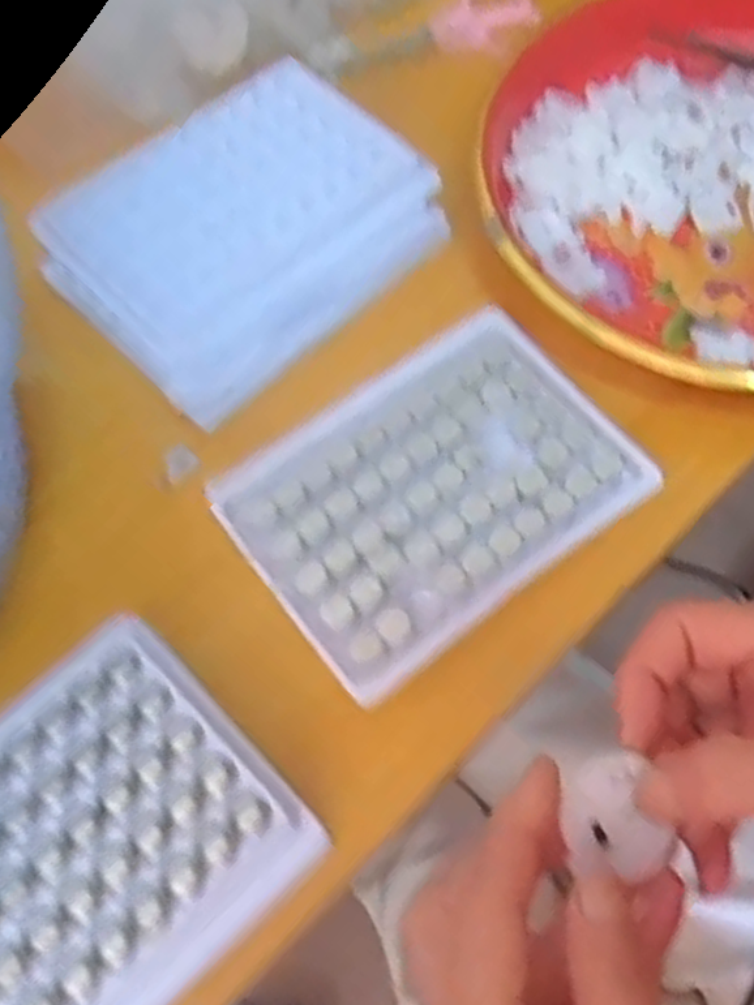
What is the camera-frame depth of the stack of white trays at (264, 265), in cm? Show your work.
Edges: (107, 339), (376, 118)
Real size across the line of sight ~ 13.4 cm
Size in pixels = sqrt((376 - 107)**2 + (339 - 118)**2) = 348 px
Focal length ~ 980 px
Distance from the camera = focal length * real size / size in pixels = 980 * 13.4 / 348 = 37.7 cm
